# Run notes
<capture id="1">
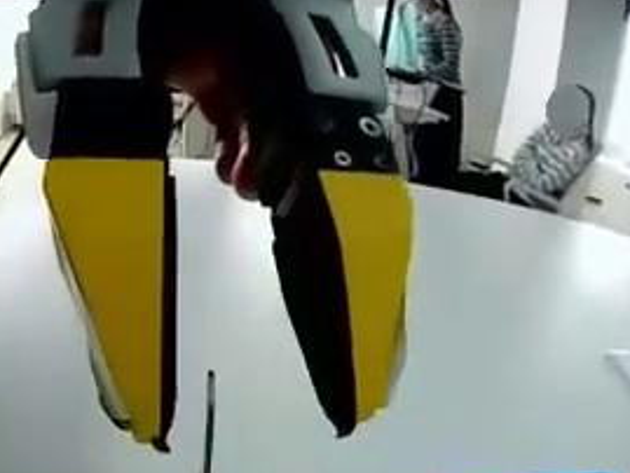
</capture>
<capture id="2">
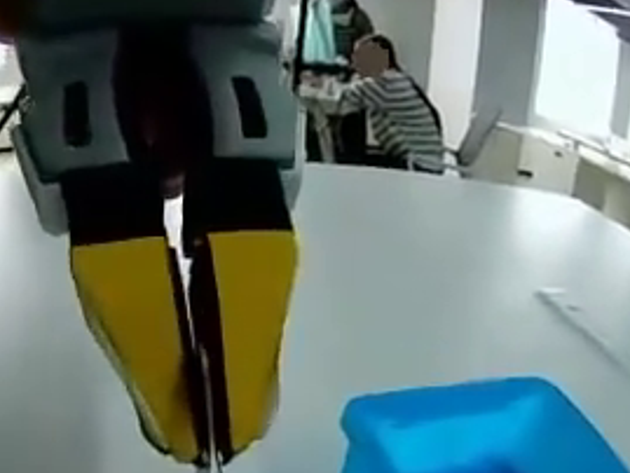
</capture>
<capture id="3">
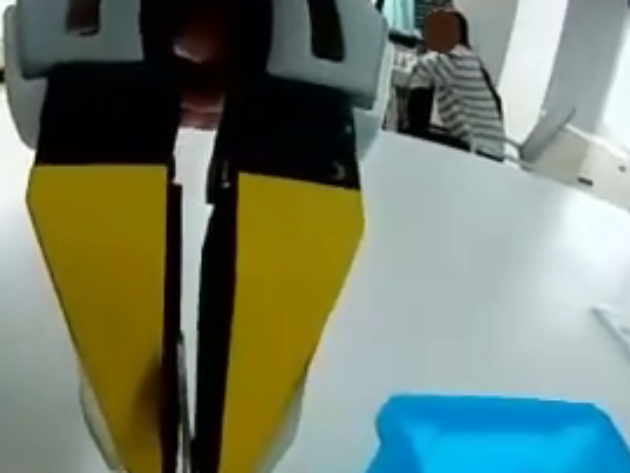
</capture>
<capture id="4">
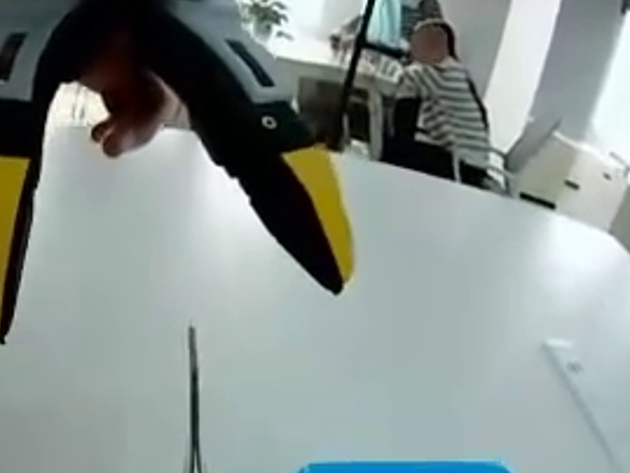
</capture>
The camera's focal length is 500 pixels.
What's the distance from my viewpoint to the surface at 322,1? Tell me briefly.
3.822 m from the camera.
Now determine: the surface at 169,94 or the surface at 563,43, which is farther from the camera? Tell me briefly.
The surface at 563,43 is the more distant one.
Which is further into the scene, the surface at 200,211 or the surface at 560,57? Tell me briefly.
The surface at 560,57 sits farther back.
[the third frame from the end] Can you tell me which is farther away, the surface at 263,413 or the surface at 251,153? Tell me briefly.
It would be the surface at 251,153.
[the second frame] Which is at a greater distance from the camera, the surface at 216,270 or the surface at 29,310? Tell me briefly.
The surface at 29,310, by depth.
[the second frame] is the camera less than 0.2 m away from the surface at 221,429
yes
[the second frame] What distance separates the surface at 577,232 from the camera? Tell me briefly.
Around 0.762 m.
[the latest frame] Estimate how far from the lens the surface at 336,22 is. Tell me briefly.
Around 3.905 m.
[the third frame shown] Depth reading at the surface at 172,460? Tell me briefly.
Close to 0.060 m.
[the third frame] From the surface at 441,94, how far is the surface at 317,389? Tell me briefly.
Approximately 2.222 m.
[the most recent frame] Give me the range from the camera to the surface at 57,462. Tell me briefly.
I'd say 0.207 m.
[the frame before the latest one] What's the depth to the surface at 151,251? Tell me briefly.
Somewhere near 0.065 m.
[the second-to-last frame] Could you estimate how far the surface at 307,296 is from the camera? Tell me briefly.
That's 0.072 m.
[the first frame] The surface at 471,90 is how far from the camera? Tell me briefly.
4.264 m or so.
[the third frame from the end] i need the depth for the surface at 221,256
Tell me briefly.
The surface at 221,256 sits about 0.104 m away.
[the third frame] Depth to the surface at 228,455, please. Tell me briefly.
Its depth is about 0.063 m.
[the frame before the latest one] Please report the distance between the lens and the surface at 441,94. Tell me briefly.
2.230 m.
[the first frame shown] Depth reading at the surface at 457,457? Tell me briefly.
The surface at 457,457 sits about 0.260 m away.
